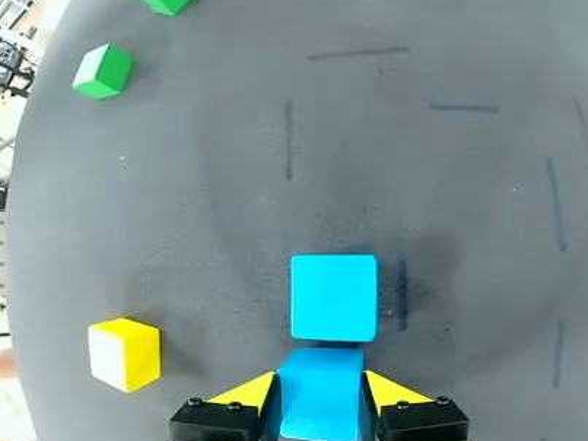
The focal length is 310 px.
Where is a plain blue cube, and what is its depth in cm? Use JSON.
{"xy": [331, 285], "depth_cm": 10.5}
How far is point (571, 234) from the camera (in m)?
0.12
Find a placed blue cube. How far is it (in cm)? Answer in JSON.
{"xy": [318, 377], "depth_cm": 9.9}
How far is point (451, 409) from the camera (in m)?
0.07
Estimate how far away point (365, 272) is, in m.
0.10
